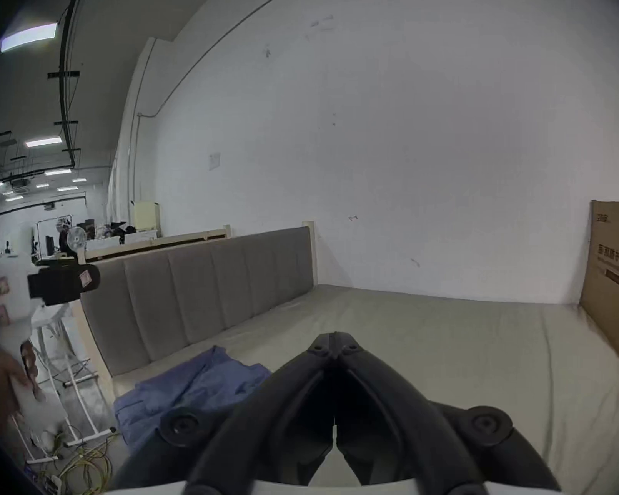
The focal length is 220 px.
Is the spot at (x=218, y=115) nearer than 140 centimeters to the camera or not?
No.
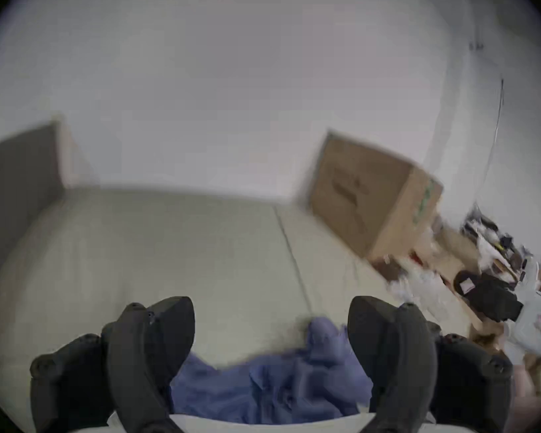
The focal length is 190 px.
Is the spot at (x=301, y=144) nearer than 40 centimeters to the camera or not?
No.
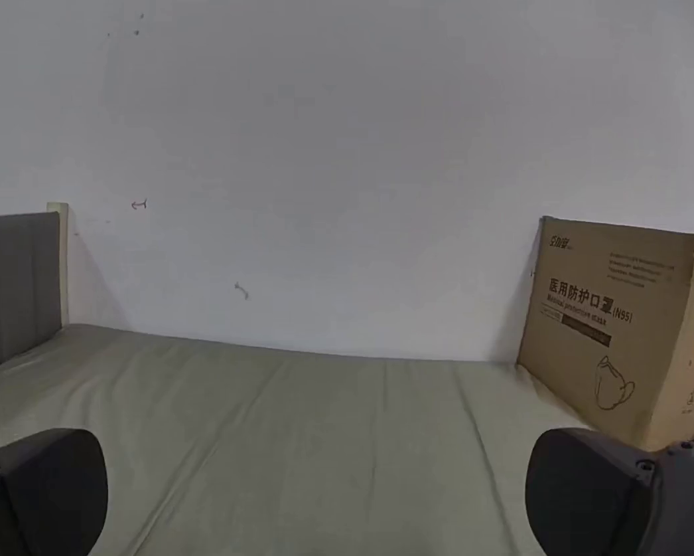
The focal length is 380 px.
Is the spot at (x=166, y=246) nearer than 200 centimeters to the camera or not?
Yes.
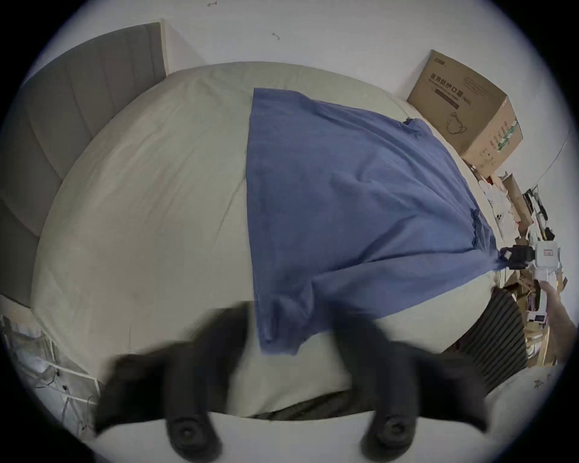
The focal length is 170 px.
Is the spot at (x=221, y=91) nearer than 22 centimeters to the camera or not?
No.
